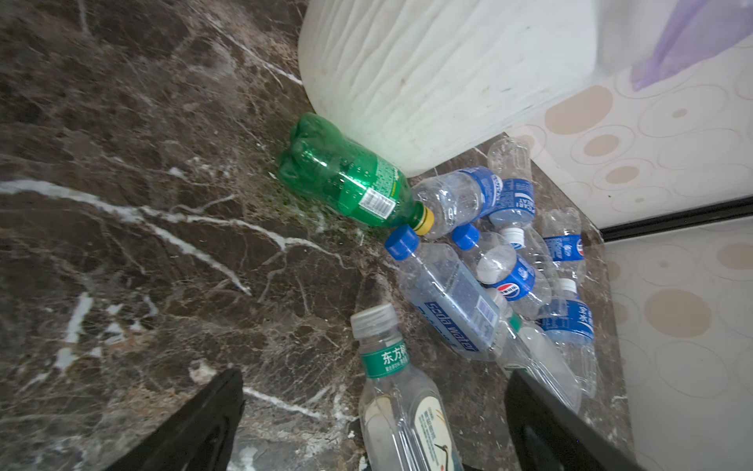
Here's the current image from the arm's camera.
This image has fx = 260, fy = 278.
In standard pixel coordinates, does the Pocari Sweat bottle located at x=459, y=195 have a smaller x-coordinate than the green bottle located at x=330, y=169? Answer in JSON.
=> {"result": "no"}
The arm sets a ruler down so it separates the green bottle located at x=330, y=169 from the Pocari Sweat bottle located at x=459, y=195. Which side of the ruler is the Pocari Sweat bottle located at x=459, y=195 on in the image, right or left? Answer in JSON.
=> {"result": "right"}
